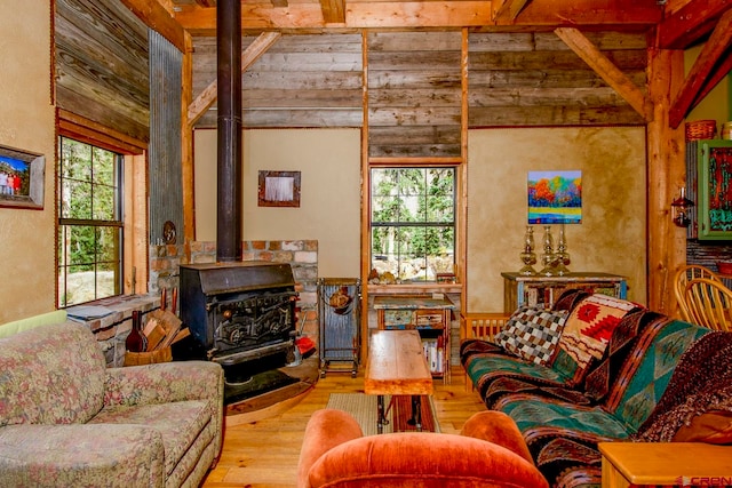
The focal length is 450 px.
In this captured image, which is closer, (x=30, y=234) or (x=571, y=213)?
(x=30, y=234)

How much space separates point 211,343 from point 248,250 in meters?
1.34

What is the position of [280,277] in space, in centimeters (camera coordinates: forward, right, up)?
(381, -72, -28)

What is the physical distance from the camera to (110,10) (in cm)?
332

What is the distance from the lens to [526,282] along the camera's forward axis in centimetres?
409

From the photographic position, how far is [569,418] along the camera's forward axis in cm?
213

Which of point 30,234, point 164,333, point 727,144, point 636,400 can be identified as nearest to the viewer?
point 636,400

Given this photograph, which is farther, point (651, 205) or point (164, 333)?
point (651, 205)

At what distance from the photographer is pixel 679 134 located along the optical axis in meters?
4.38

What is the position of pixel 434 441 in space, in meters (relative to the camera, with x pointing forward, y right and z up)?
(0.94, 0.14, -0.41)

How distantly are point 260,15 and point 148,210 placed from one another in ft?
7.27

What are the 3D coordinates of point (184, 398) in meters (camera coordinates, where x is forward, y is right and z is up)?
(2.38, -0.95, -0.81)

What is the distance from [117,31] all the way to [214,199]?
1.68 meters

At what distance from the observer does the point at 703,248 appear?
4371mm

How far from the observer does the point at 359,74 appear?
4562 millimetres

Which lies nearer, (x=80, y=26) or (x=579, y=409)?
(x=579, y=409)

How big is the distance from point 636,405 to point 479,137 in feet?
9.98

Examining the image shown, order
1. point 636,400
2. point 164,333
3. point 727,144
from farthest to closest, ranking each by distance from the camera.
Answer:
point 727,144 > point 164,333 > point 636,400

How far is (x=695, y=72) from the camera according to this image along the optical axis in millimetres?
4086

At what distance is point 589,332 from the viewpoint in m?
2.78

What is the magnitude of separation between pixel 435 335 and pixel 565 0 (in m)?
3.44

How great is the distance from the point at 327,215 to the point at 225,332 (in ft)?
5.45

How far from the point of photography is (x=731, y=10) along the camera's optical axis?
3.65 m
